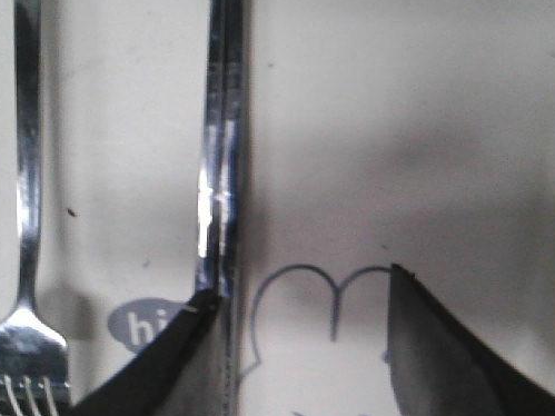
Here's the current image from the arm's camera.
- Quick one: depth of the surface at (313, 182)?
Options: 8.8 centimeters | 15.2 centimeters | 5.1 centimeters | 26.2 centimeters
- 15.2 centimeters
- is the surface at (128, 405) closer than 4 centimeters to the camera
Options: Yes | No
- No
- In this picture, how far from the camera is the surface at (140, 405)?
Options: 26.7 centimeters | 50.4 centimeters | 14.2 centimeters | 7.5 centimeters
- 7.5 centimeters
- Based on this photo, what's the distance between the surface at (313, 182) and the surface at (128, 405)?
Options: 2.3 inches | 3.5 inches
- 3.5 inches
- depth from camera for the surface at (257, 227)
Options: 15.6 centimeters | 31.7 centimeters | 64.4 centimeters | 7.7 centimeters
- 15.6 centimeters
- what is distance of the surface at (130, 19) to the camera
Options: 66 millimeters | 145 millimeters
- 145 millimeters
